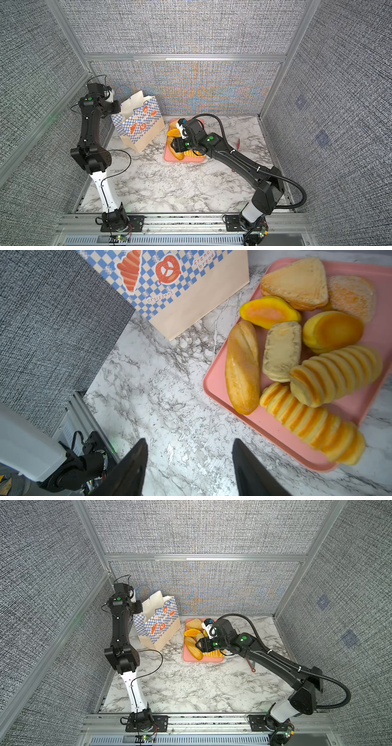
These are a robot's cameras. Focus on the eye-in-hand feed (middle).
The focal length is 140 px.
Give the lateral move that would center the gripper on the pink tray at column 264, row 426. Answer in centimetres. Looks like 15.4 cm to the right.
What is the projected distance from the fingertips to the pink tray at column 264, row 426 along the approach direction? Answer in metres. About 0.135 m.
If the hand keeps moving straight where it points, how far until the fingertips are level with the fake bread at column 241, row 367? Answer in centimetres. 18.5 cm or so.
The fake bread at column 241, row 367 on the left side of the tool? no
